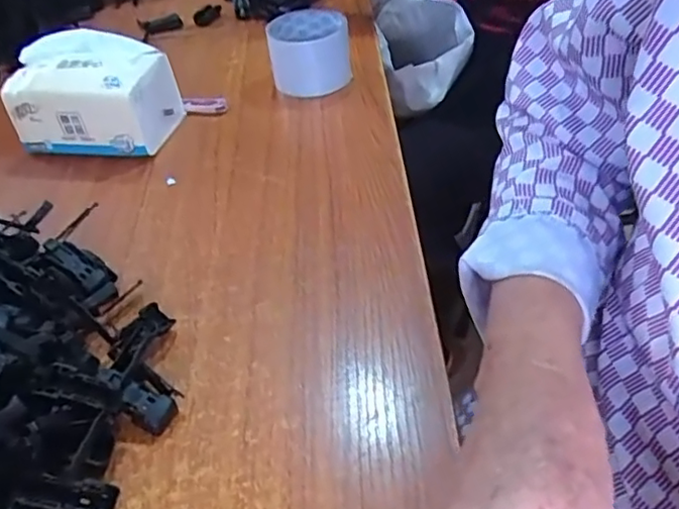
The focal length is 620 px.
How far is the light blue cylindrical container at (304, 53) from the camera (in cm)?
66.7
